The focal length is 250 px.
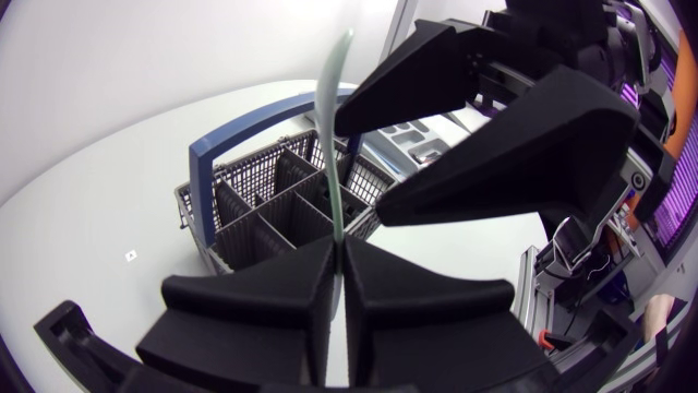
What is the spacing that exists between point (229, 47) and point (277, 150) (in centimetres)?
49.3

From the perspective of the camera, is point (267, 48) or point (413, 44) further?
point (267, 48)

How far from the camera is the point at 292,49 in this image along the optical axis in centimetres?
78.9

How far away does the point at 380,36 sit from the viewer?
3.780 ft

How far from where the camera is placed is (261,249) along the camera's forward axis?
0.780ft

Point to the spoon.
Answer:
[326, 102]

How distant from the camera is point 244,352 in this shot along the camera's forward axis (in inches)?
1.19

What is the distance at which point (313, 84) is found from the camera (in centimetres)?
83.1

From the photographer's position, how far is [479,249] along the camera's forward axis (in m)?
0.405

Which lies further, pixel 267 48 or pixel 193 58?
pixel 267 48

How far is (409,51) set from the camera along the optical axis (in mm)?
98

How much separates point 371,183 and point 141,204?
368 millimetres

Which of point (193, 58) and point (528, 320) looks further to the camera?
point (193, 58)

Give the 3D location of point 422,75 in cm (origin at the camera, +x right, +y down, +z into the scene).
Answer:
(4.0, -4.9, 10.6)

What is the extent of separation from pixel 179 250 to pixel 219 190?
12.2 cm

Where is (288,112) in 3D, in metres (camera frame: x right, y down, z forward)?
(-0.037, -0.048, 0.176)

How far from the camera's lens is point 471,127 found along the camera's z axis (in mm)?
935

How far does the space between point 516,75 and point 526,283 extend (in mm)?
428
